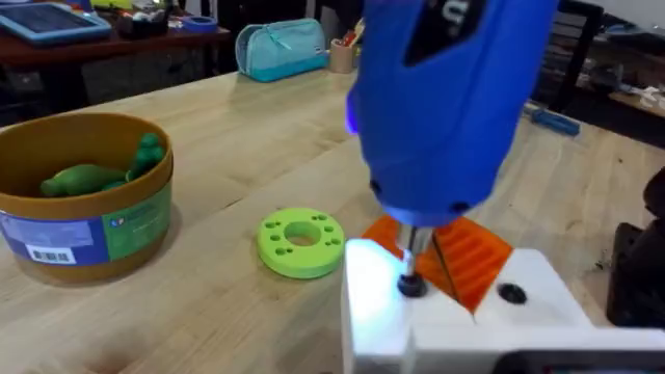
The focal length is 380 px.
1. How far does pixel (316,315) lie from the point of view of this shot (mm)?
Around 320 millimetres.
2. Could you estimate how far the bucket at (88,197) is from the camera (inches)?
Depth: 10.1 inches.
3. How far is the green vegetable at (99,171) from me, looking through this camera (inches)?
Roughly 12.9 inches from the viewpoint.
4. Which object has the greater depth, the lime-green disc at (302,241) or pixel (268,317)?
Probably the lime-green disc at (302,241).
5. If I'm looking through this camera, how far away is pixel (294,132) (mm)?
The depth is 563 millimetres.
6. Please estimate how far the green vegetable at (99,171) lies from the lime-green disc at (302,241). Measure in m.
My estimate is 0.192 metres.
